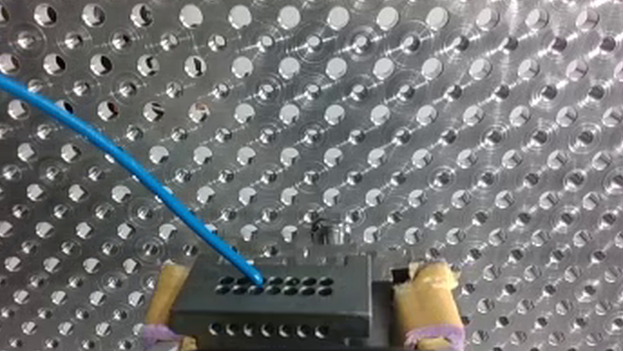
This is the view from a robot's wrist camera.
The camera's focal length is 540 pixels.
> Give an estimate of the distance between the spot at pixel (176, 165) and the spot at pixel (477, 163). Give it in centimetres. A rough figure will do. Spell it out.
fourteen centimetres
> Taking depth into account, what's the distance between the spot at pixel (598, 219) and the spot at pixel (299, 207) (centimetres)? A rough figure will do. Spell it out.
fourteen centimetres
> Distance between the spot at pixel (140, 161) and the spot at pixel (303, 44) please
Give it in centimetres. A rough figure will do. Spell it out.
nine centimetres
> please estimate depth for the spot at pixel (140, 161)
Give it in centimetres. A rough figure will do. Spell it out.
twenty-five centimetres
> Depth comparison between the spot at pixel (303, 44) and the spot at pixel (459, 290): which is farther?
the spot at pixel (459, 290)
